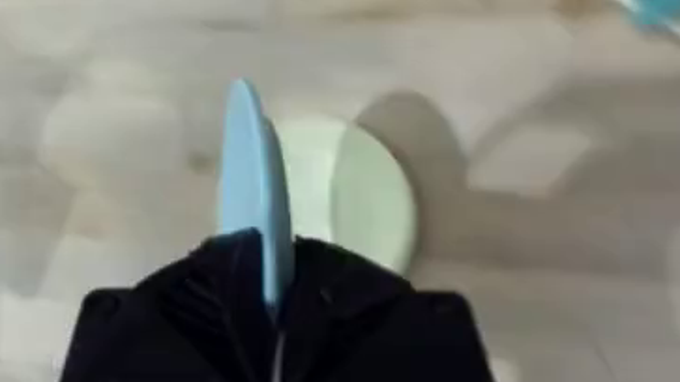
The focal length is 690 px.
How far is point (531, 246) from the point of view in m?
0.372

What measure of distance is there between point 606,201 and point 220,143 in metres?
0.213

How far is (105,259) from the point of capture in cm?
43.1

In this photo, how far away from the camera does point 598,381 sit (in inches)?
14.47

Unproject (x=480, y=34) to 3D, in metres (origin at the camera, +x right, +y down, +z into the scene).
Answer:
(0.073, -0.083, 0.375)

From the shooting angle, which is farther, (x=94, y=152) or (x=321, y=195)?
(x=94, y=152)

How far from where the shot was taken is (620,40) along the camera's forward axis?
0.360 meters

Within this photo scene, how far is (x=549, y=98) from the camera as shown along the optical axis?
0.368 m

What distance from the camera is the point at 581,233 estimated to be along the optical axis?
366 mm

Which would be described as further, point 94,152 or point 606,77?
point 94,152

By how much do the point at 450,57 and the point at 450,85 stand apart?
15mm

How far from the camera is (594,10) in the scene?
36.2cm

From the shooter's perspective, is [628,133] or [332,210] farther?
[332,210]

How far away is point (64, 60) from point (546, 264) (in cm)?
31.9

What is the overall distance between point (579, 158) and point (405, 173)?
88mm

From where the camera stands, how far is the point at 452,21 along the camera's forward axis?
1.240 ft

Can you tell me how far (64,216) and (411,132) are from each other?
23.2 centimetres

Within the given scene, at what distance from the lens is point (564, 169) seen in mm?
367

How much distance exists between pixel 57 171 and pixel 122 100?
2.66 inches

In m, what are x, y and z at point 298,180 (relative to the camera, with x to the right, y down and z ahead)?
(-0.024, -0.006, 0.395)

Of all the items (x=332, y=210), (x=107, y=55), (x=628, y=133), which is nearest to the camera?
(x=628, y=133)

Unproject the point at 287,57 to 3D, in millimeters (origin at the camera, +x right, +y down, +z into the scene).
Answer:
(-31, -78, 400)

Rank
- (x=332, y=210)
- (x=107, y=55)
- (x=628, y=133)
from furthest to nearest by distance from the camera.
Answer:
1. (x=107, y=55)
2. (x=332, y=210)
3. (x=628, y=133)
